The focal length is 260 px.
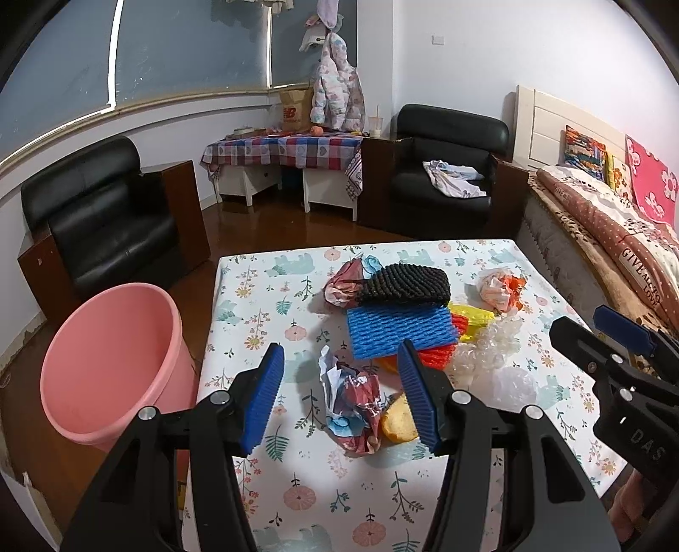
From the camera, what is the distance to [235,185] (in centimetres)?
185.4

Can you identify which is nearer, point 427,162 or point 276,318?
point 276,318

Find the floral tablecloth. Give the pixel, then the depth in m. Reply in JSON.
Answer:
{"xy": [297, 497], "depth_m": 0.138}

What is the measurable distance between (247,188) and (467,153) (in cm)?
159.9

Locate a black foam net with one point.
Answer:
(405, 285)

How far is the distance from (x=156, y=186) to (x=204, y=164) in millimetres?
1048

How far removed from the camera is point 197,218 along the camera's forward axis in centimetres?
109.3

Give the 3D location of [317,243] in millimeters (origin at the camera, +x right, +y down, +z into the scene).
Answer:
(-127, -199, 1422)

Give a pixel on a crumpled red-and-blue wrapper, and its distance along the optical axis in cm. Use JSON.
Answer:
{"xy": [354, 404], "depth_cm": 18.1}

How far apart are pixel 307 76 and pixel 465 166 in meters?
1.598

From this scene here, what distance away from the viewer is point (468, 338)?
23.2cm

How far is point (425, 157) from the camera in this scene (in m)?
1.512

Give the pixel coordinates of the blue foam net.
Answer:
(401,331)

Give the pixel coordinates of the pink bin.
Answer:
[115,361]

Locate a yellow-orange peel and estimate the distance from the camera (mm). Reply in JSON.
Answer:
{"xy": [398, 421], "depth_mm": 187}

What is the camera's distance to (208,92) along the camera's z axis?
56.55 inches

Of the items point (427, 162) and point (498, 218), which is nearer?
point (498, 218)

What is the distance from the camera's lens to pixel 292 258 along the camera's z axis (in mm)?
367

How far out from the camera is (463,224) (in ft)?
4.071

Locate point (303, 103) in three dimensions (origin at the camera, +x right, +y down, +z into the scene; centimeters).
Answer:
(-26.7, -124.8, 153.9)

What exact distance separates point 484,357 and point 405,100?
202.1 cm

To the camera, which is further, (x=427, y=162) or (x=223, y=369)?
(x=427, y=162)

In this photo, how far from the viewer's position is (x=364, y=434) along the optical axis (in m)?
0.174
